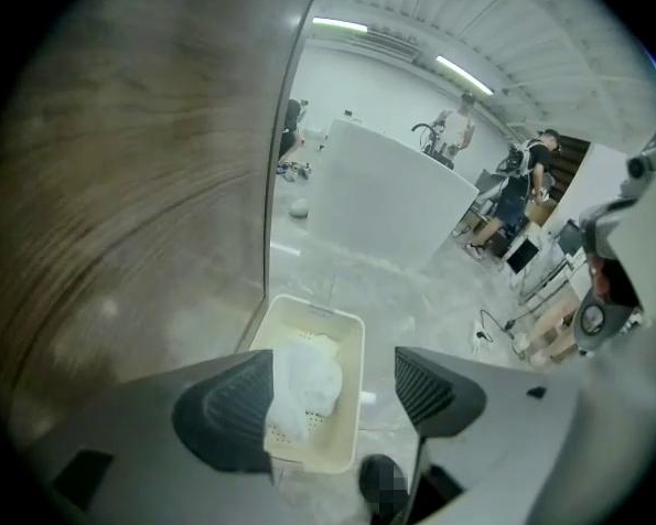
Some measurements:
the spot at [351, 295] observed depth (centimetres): 70.7
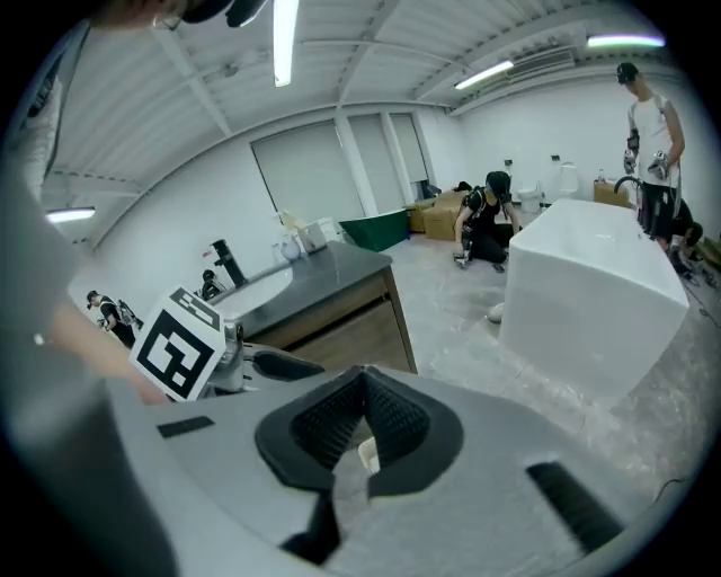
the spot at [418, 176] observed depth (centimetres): 347.4
